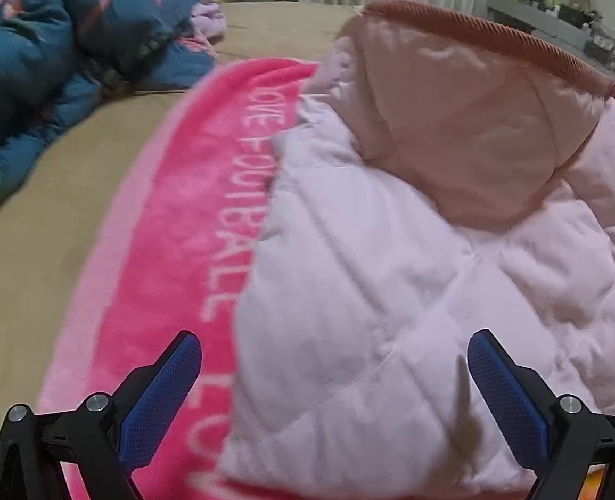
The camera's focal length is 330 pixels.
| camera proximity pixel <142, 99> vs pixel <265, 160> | Pixel <265, 160>. |
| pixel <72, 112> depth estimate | 16.3 in. |
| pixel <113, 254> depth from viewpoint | 10.3 in. |
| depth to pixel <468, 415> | 4.2 in. |
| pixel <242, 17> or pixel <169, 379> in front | Pixel <169, 379>. |
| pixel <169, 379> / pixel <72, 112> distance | 21.9 in. |
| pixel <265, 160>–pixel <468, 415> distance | 12.1 in. |
